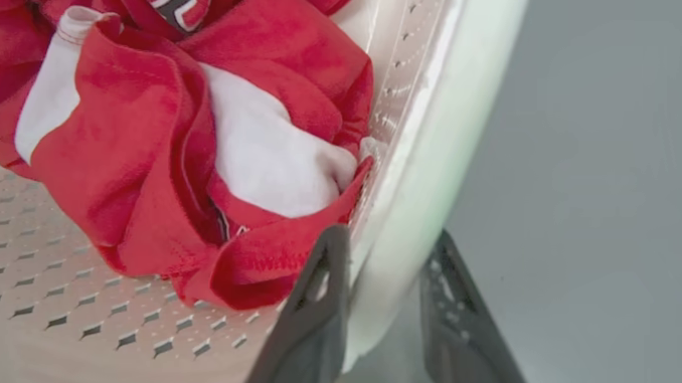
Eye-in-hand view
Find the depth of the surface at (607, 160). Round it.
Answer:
39 cm
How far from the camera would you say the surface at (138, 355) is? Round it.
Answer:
17 cm
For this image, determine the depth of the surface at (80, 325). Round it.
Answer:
18 cm
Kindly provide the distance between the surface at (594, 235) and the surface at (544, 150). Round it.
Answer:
8 cm
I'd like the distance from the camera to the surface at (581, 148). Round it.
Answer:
39 cm
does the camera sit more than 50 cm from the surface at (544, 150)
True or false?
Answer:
False
